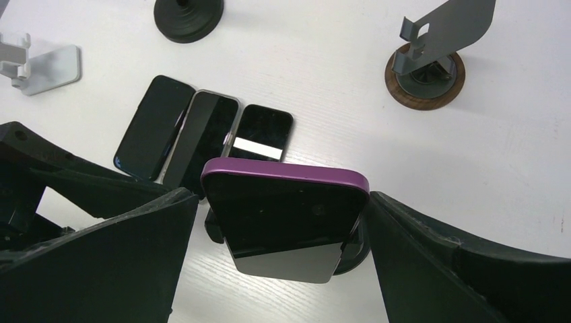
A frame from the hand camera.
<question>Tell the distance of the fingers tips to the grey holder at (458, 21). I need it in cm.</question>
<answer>24.6 centimetres</answer>
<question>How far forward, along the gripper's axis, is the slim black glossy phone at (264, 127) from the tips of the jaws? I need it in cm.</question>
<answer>19.8 centimetres</answer>
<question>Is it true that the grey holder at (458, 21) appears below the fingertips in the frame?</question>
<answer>no</answer>
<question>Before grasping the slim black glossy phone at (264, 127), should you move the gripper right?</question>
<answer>no</answer>
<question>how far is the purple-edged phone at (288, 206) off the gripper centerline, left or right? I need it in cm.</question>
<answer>0.5 centimetres to the right</answer>
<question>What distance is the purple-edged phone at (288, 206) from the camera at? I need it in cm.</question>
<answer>13.5 centimetres</answer>
